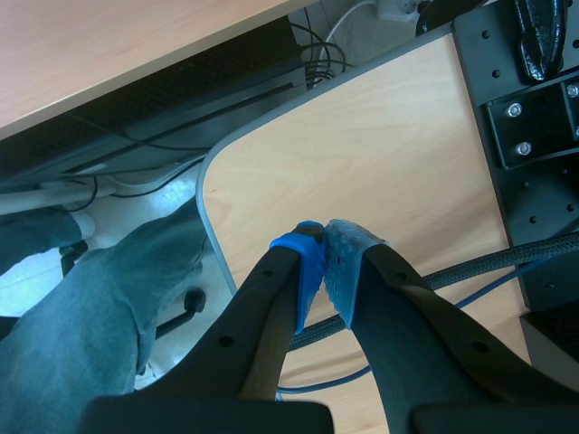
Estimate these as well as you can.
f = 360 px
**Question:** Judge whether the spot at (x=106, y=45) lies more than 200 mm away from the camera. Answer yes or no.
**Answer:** Yes

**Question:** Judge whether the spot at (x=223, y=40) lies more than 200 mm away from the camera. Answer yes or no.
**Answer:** Yes

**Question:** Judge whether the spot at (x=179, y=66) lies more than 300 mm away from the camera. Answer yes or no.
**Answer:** Yes

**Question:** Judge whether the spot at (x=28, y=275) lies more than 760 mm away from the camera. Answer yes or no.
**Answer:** Yes

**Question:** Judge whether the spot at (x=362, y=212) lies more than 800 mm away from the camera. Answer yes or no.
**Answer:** No

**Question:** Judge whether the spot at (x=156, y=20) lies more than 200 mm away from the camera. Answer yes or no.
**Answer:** Yes

